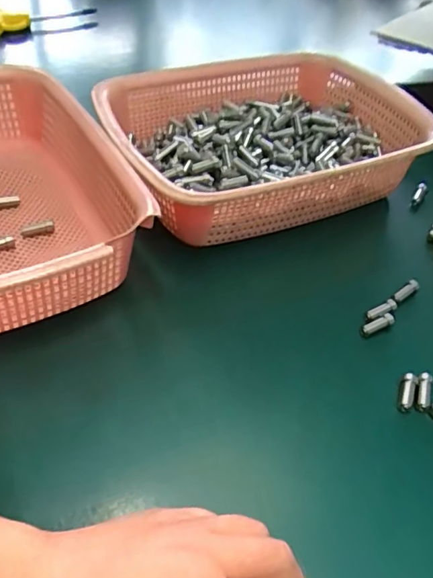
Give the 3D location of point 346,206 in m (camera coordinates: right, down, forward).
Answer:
(0.119, -0.075, 0.485)

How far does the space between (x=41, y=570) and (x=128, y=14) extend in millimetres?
954

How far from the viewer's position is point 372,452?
1.124 feet

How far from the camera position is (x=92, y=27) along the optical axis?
814 mm

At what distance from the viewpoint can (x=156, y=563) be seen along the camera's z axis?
213mm

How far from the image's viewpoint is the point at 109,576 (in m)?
0.209

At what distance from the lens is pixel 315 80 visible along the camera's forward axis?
587 mm

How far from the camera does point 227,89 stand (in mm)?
561

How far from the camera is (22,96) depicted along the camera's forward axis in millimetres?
510

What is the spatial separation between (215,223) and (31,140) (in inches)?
9.48

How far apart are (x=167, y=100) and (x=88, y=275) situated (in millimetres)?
255

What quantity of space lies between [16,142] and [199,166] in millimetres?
210

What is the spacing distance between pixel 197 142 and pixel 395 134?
194mm

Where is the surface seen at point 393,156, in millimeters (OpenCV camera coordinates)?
(149, -111, 447)

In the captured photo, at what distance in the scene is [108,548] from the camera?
0.223 meters

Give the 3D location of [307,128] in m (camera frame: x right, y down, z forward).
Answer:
(0.091, -0.162, 0.533)

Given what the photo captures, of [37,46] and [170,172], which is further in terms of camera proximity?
[37,46]

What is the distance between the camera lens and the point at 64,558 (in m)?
0.220

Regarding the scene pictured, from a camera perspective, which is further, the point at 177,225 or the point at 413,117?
the point at 413,117

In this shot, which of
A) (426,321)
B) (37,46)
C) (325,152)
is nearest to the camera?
(426,321)

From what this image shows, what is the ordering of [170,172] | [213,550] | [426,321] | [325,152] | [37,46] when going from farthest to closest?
[37,46]
[325,152]
[170,172]
[426,321]
[213,550]

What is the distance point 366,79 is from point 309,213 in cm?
19.0
